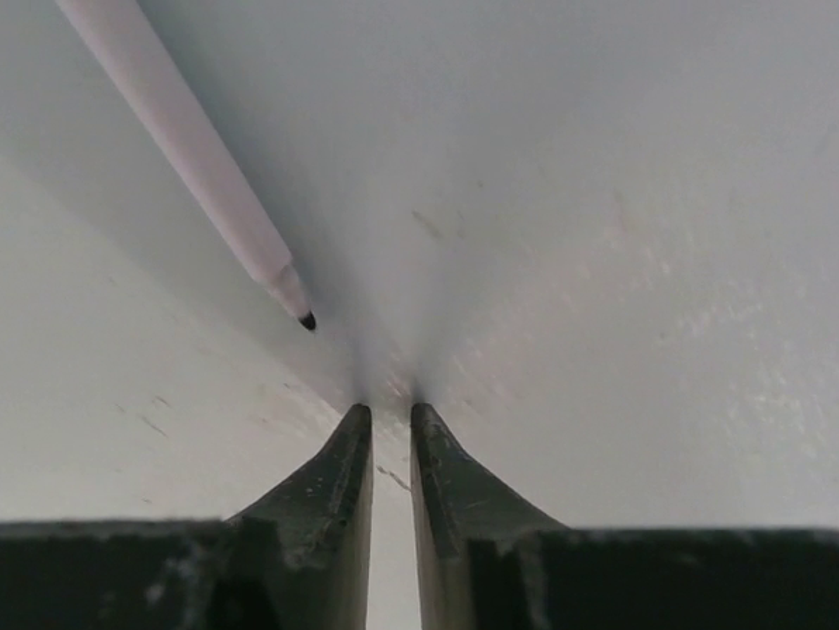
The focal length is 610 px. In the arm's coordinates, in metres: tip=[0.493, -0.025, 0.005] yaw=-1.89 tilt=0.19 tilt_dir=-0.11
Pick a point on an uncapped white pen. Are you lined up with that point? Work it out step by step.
Uncapped white pen: at (192, 148)
Where the gripper would land: (390, 410)
Error right in the image ≈ -0.031 m
Error up in the image ≈ 0.070 m
Image right, in the arm's axes = (cos(yaw), sin(yaw)) = (cos(-1.89), sin(-1.89)) = (-0.314, -0.949)
Image up, in the arm's axes = (-sin(yaw), cos(yaw)) = (0.949, -0.314)
Move = error right · image right + error up · image up = -0.031 · (-0.314, -0.949) + 0.070 · (0.949, -0.314) = (0.076, 0.007) m
Target = tip + move = (0.493, -0.025) + (0.076, 0.007) = (0.569, -0.018) m
Distance to move = √(0.076² + 0.007²) = 0.076 m
Lined up (within 0.02 m)? 0.076 ≥ 0.02, so no
